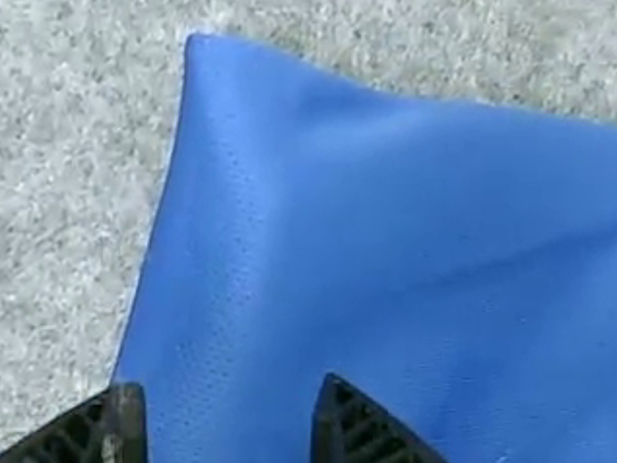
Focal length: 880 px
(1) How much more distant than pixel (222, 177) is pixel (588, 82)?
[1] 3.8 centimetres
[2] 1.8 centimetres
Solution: 1
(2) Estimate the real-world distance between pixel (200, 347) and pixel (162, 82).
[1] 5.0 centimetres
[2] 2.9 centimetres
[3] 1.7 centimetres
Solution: 1
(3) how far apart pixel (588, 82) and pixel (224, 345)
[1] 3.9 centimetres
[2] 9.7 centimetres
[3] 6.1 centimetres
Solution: 2
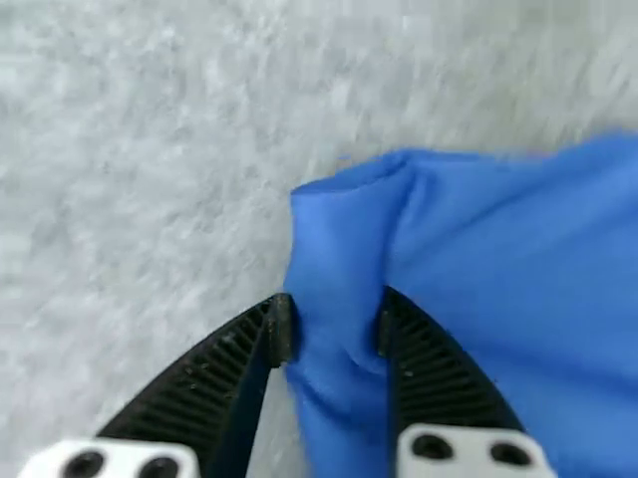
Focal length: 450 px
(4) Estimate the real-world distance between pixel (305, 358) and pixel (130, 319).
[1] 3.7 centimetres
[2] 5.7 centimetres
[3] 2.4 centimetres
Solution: 2
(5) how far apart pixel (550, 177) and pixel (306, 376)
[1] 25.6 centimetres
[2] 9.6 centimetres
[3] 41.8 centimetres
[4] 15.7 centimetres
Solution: 2
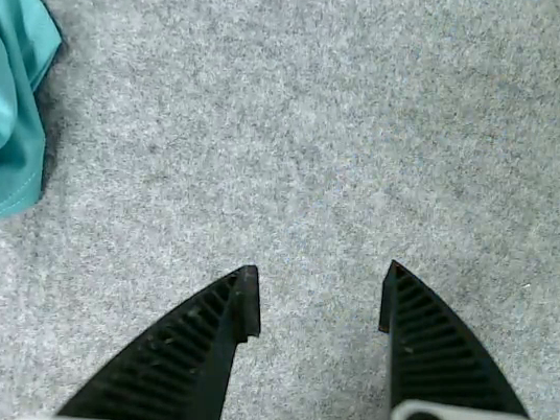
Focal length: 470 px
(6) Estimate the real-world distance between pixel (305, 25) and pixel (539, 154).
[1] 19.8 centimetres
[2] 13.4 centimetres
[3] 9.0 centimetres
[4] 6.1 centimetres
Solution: 2
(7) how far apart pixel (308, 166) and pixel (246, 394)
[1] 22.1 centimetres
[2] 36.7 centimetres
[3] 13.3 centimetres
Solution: 3
